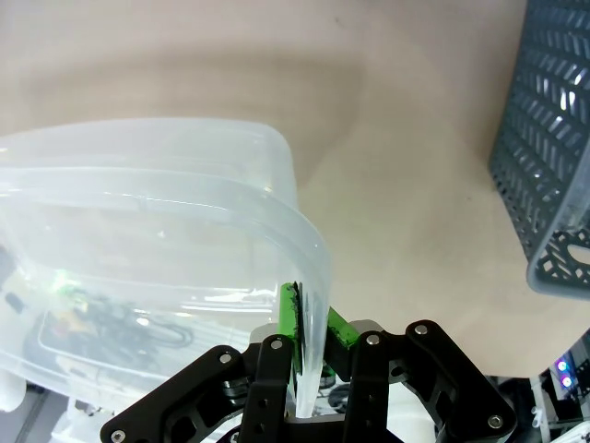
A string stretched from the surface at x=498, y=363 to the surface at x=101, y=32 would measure 0.640 m.
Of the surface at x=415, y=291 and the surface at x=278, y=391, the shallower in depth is the surface at x=278, y=391.
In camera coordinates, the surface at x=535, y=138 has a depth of 0.172 m.
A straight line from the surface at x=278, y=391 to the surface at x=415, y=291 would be 0.298 m long.
